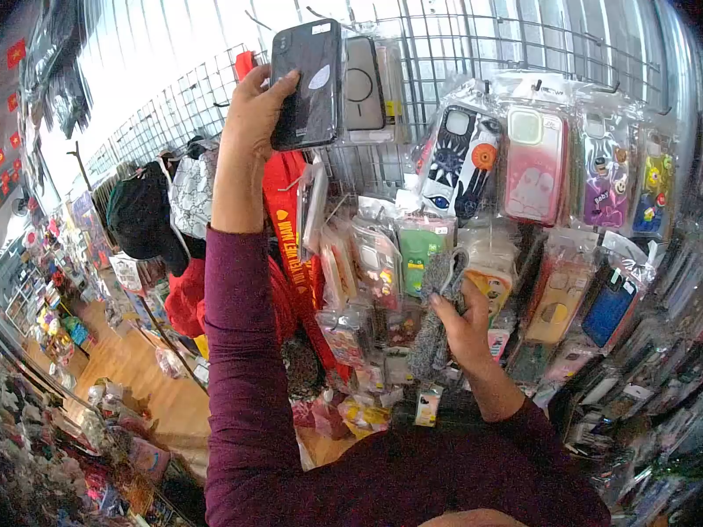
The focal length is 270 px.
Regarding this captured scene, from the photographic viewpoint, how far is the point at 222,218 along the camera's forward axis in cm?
23.0

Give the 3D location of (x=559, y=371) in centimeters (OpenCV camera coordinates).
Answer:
(50.7, 25.9, 47.1)

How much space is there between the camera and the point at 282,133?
24.7cm

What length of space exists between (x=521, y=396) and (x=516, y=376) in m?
0.330

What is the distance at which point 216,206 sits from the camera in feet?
0.747

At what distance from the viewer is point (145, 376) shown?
6.341 feet

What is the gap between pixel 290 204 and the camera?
54.7 centimetres

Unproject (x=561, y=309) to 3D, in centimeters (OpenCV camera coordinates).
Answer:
(34.7, 7.5, 34.0)

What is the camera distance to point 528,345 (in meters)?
0.478

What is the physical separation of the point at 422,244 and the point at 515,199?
169 millimetres

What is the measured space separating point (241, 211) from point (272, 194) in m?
0.314

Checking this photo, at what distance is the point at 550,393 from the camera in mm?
554

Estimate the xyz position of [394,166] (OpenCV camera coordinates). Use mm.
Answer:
(82, -186, 490)

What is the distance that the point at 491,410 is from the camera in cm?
29.1

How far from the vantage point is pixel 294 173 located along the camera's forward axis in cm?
50.8
